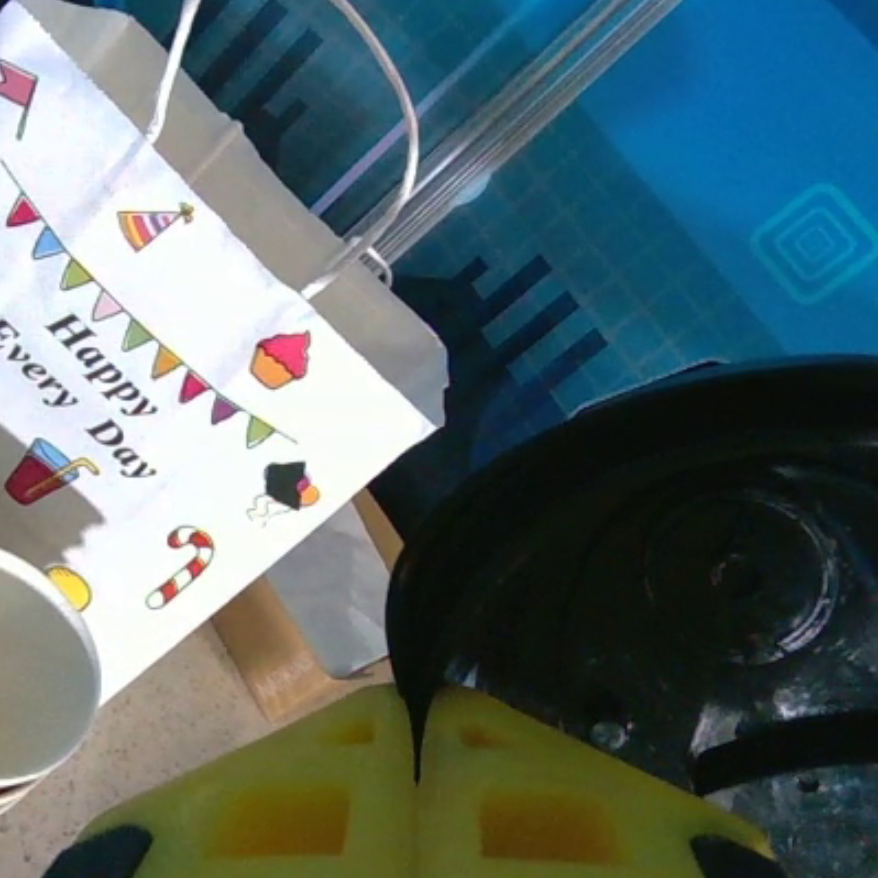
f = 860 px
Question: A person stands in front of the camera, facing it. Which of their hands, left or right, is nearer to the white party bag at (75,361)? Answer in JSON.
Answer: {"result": "right"}

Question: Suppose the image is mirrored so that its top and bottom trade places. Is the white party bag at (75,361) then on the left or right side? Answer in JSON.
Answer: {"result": "left"}

